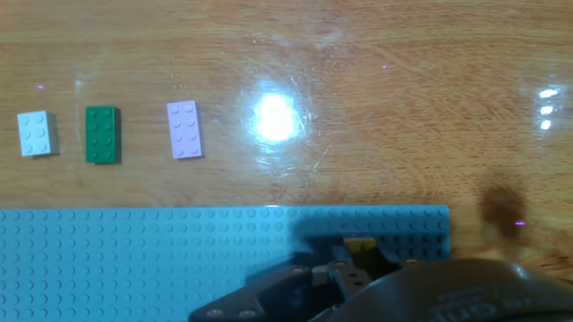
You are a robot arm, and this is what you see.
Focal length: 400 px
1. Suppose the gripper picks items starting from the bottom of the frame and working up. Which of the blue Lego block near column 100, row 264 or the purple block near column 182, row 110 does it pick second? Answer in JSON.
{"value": "the purple block"}
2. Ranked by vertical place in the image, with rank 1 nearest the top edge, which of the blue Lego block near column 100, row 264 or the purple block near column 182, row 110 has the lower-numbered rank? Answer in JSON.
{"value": "the purple block"}
